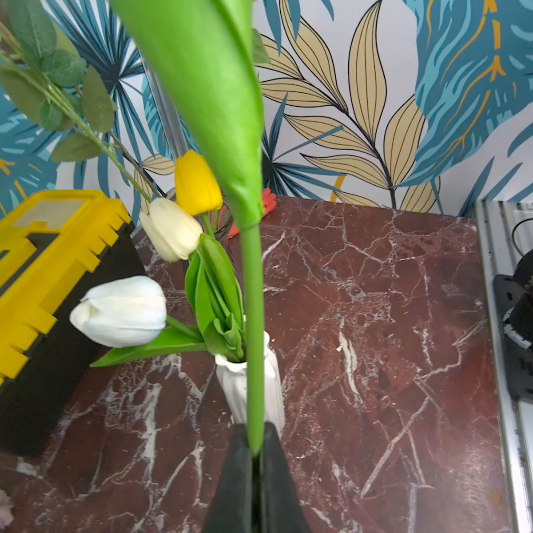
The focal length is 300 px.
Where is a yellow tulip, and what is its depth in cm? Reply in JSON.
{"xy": [197, 189], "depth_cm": 21.4}
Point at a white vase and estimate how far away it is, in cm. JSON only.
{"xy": [230, 371], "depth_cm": 25.6}
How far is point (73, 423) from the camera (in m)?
0.43
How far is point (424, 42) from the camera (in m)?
0.51
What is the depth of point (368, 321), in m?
0.48
